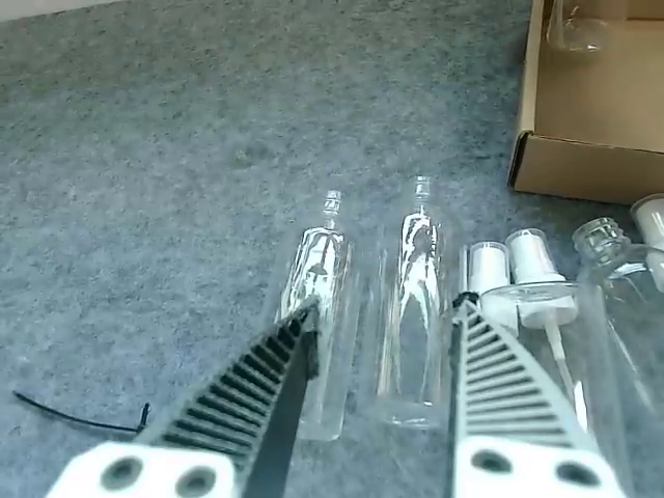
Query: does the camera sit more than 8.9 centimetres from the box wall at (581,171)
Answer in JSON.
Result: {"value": true}
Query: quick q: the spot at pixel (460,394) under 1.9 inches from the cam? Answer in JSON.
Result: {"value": false}
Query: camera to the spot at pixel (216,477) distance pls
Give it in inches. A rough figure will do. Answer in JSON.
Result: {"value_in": 3}
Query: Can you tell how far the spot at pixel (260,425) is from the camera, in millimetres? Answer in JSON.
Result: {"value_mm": 91}
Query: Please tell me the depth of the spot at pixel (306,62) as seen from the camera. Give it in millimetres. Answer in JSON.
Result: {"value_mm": 327}
